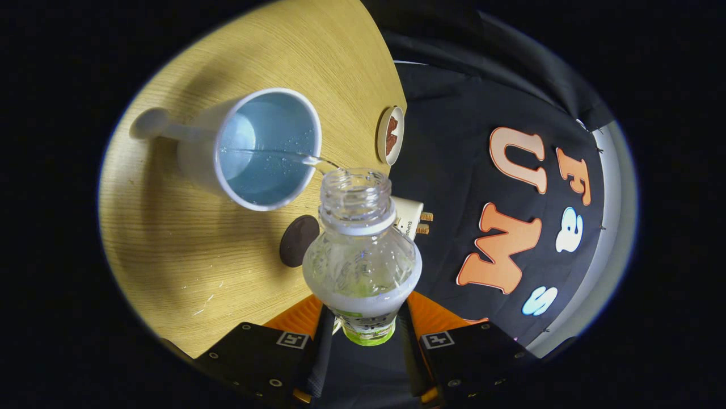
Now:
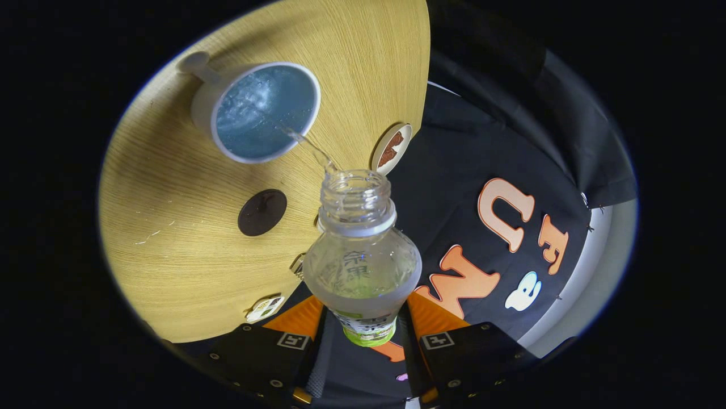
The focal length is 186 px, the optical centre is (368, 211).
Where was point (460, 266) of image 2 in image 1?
[499, 223]
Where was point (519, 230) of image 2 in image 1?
[540, 170]
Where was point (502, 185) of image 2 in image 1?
[505, 132]
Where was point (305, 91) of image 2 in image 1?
[297, 112]
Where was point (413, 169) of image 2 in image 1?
[417, 146]
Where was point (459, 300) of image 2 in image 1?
[511, 257]
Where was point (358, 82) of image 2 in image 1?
[333, 84]
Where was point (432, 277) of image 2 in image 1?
[477, 242]
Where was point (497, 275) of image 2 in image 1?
[537, 221]
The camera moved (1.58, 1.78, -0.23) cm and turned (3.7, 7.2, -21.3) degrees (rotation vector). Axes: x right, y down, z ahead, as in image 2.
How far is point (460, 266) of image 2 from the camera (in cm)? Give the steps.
Match in image 1: (499, 223)
Lens distortion: too large to triangulate
Depth ≈ 59.9 cm
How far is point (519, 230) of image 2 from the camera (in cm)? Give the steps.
Match in image 1: (540, 170)
Lens distortion: too large to triangulate
Depth ≈ 59.8 cm
